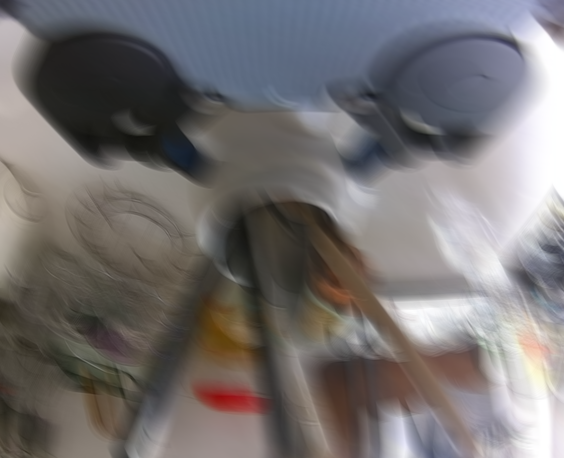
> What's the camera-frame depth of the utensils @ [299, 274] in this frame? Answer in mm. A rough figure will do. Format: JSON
{"answer_mm": 87}
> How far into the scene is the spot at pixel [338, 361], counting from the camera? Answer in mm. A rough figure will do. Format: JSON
{"answer_mm": 372}
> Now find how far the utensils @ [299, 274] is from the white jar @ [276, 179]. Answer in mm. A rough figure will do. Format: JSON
{"answer_mm": 33}
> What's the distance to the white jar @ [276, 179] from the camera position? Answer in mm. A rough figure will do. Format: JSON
{"answer_mm": 88}
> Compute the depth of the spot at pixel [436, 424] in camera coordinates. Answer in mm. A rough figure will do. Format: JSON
{"answer_mm": 250}
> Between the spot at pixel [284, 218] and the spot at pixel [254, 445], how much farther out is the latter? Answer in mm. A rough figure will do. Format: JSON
{"answer_mm": 235}
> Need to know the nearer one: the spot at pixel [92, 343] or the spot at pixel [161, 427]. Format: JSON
{"answer": "spot at pixel [92, 343]"}
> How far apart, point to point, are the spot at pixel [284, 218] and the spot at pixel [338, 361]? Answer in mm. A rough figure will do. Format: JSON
{"answer_mm": 353}
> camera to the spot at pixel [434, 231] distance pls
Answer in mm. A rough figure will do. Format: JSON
{"answer_mm": 290}
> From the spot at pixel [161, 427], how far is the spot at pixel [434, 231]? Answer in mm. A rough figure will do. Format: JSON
{"answer_mm": 515}
